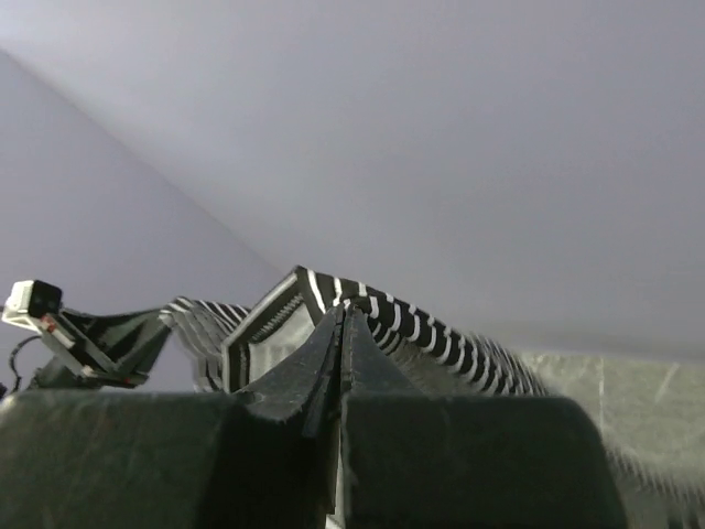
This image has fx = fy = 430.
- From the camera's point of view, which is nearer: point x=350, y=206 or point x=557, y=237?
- Point x=557, y=237.
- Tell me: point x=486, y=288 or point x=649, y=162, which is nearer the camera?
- Point x=649, y=162.
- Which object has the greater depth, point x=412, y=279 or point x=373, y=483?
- Point x=412, y=279.
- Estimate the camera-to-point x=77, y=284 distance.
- 701 millimetres.
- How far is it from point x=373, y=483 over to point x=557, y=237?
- 501 millimetres.
